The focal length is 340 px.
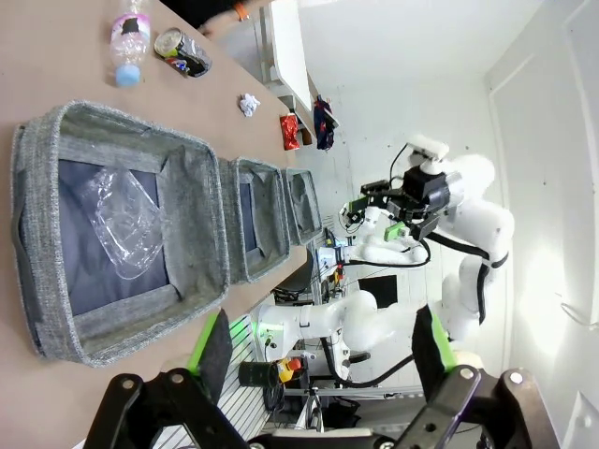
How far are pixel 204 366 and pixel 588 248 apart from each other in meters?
2.619

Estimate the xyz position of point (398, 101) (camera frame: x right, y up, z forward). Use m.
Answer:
(1.104, 1.492, 3.668)

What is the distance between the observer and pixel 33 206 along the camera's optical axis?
21.1 cm

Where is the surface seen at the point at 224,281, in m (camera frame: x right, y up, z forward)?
(-0.113, -0.073, 0.471)

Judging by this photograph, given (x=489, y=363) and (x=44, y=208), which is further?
(x=489, y=363)

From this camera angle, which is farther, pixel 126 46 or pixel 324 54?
pixel 324 54

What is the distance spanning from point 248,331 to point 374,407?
10.347ft

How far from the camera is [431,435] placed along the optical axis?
6.6 cm

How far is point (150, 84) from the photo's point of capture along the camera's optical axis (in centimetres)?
44.7

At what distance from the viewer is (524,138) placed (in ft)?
8.804

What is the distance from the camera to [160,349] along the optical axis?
42.4 cm

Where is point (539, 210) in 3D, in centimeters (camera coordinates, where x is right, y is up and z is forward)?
(213.5, 16.8, 255.3)

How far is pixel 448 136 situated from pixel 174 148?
3.729 meters

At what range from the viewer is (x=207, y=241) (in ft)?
1.563

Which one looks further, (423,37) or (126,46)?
(423,37)

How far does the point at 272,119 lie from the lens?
3.401 feet

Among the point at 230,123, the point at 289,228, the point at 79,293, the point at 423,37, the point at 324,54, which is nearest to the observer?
the point at 79,293

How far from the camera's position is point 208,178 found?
46.7cm

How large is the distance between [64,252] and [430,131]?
12.763ft

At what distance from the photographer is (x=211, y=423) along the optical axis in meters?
0.082

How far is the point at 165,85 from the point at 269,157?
1.648 ft

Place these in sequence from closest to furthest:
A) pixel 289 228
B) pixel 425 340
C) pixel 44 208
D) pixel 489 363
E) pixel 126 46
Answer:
pixel 425 340 → pixel 44 208 → pixel 126 46 → pixel 289 228 → pixel 489 363

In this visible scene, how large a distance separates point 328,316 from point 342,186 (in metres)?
2.965
